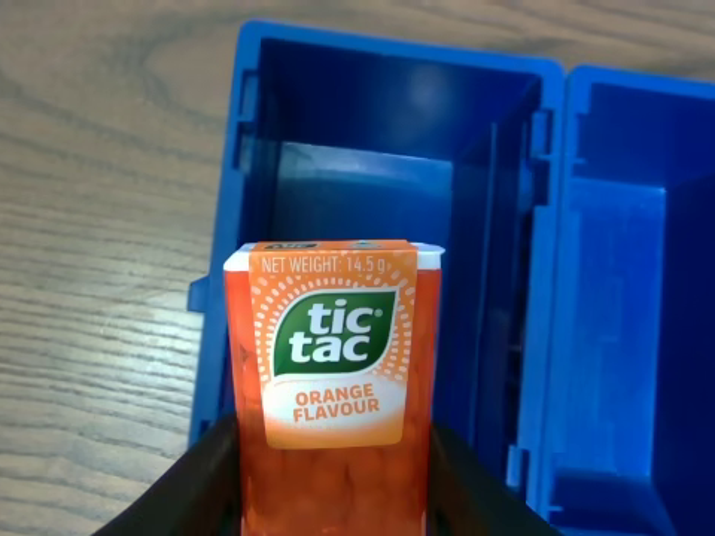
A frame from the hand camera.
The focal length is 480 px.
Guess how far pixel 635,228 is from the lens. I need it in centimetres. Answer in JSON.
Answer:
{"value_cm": 22.8}
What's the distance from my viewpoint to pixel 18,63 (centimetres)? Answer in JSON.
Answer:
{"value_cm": 20.7}
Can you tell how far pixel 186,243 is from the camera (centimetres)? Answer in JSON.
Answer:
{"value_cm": 21.1}
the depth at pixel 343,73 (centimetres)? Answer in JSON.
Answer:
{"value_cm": 15.1}
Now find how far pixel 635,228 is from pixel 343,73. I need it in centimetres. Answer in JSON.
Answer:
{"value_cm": 15.8}
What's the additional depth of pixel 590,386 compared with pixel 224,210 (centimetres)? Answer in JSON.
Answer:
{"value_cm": 9.5}
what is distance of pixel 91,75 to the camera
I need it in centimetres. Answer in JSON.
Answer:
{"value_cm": 21.1}
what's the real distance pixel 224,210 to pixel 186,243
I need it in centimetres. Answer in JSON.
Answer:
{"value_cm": 9.6}
